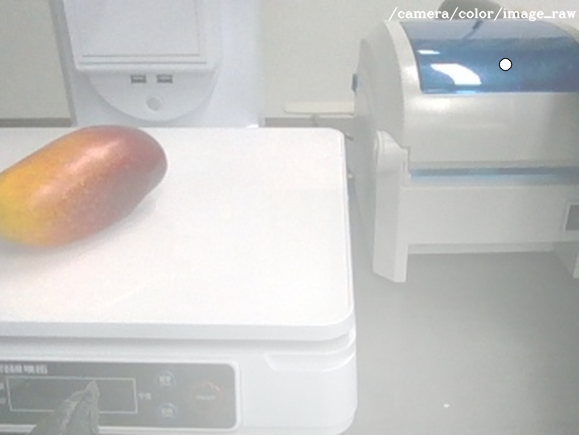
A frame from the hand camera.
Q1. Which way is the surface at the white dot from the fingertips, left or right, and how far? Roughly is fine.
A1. right 5 in

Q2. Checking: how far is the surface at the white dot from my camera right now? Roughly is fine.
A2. 19 in

